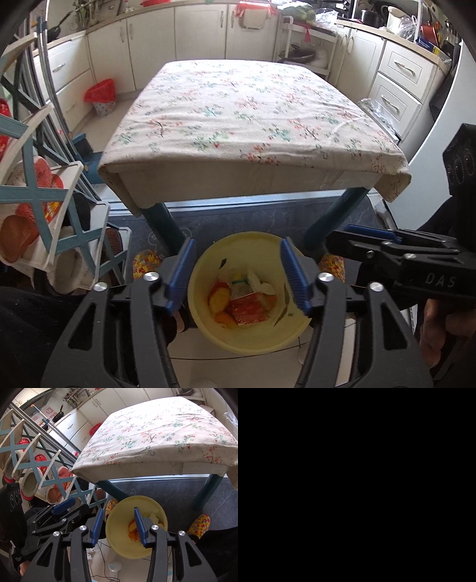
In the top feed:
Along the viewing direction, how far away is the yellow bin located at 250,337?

From where the picture was taken, the yellow bin located at 250,337 is about 10.7 inches away.

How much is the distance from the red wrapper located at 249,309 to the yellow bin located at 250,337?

As the crow flies, the red wrapper located at 249,309 to the yellow bin located at 250,337 is 4.0 inches.

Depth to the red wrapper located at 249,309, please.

The red wrapper located at 249,309 has a depth from the camera of 14.7 inches.

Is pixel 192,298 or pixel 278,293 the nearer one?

Measured from the camera, the closer of pixel 192,298 and pixel 278,293 is pixel 192,298.

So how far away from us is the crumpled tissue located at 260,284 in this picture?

The crumpled tissue located at 260,284 lies at roughly 17.6 inches from the camera.

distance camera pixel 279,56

The estimated depth of pixel 279,56 from the camera is 40.6 inches.

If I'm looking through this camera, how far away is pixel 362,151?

In camera coordinates, pixel 362,151 has a depth of 8.7 inches.

